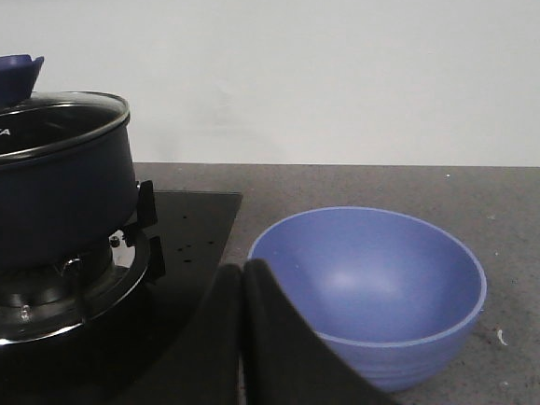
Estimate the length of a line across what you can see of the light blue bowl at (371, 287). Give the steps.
Actual span ≈ 14.6 cm
Opposite edges: (311, 210), (455, 354)
Apparent span = √((455 - 311)² + (354 - 210)²) = 204 px
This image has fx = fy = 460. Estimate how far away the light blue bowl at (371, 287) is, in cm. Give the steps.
Depth = focal length · actual span / apparent span = 460 · 14.6 / 204 = 32.9 cm
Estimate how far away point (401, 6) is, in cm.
55.4
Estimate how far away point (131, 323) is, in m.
0.36
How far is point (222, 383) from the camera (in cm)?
6.6
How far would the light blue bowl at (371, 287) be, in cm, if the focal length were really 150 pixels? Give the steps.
Depth = focal length · actual span / apparent span = 150 · 14.6 / 204 = 10.7 cm
